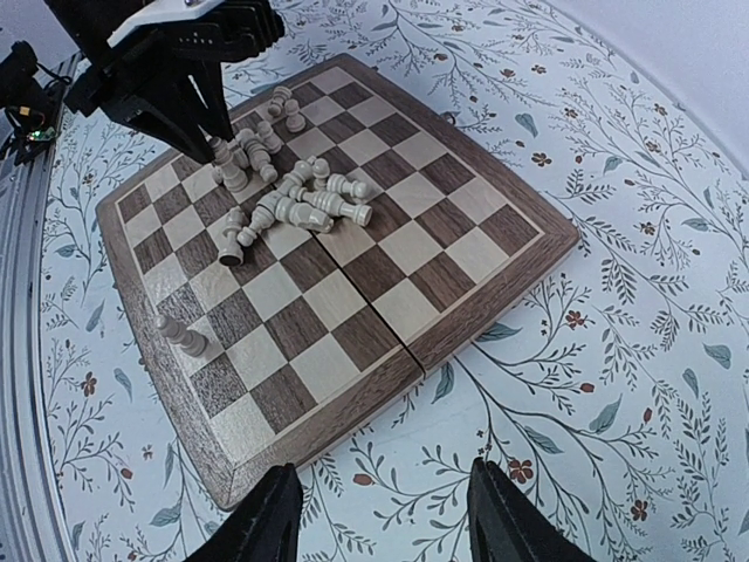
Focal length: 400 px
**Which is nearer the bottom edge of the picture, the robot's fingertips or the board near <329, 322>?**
the robot's fingertips

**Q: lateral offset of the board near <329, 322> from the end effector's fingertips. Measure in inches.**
left by 1.1

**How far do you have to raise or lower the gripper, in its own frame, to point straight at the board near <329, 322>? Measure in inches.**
down by 1.4

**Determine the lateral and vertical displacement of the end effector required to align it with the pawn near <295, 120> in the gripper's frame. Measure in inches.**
left by 2.6, up by 2.9

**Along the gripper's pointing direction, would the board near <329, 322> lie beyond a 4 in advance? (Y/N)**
Y

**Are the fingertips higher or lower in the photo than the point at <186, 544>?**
higher

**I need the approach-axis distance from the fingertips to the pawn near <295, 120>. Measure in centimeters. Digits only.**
26.4

